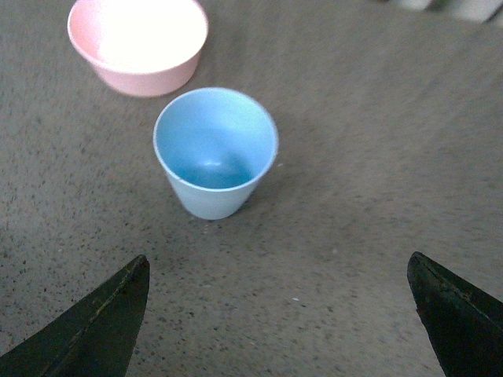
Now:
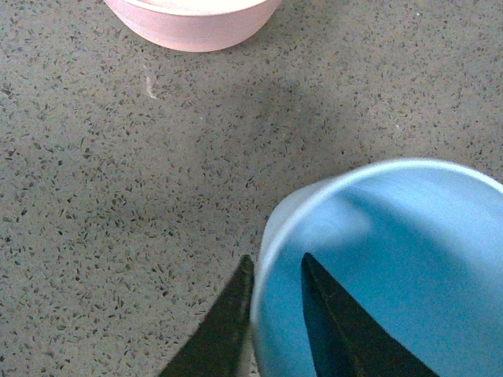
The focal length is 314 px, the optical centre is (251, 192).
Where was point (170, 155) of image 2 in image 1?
[132, 149]
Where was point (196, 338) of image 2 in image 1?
on the gripper
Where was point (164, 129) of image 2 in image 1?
[129, 136]
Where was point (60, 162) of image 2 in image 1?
[67, 154]
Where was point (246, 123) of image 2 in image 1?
hidden
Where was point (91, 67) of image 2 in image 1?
[88, 107]
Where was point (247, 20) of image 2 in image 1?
[173, 77]
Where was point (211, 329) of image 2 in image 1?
on the gripper
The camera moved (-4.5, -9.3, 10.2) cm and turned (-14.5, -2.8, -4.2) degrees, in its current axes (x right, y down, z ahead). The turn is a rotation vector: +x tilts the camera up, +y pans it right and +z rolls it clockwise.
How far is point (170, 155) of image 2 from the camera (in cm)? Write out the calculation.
Same point in image 1: (132, 149)
Lens distortion: small
Corrected for the turn = (132, 149) rotated by (14.5, 2.8, 4.2) degrees = (148, 56)
Disparity in y = 56 − 155 = -99 px
Pixels from centre = 56 − 192 = -136 px
Depth = (focal length × move down − pixels from centre × move ahead) / disparity = (314 × (-9.3) − (-136) × 10.2) / (-99) = (-2920.2 − (-1387.2)) / (-99) = -1533 / (-99) = 15.5 cm
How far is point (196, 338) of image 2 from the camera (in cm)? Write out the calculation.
Same point in image 1: it moves with the camera, so can't triangulate
Depth by eye ≈ 6.4 cm
